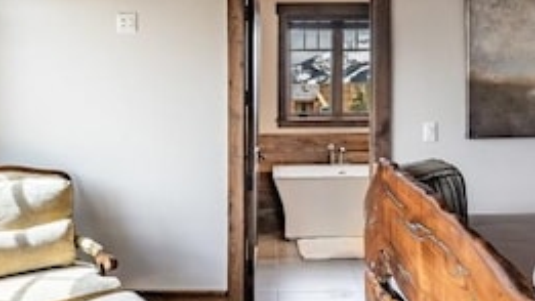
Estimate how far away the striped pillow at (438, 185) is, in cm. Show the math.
Edges: (402, 164), (468, 223)
True size ≈ 34.0 cm
Size in the image = sqrt((468 - 402)^2 + (223 - 164)^2) = 89 px
Focal length ≈ 580 px
Distance from the camera = focal length * true size / size in the image = 580 * 34.0 / 89 = 221.6 cm
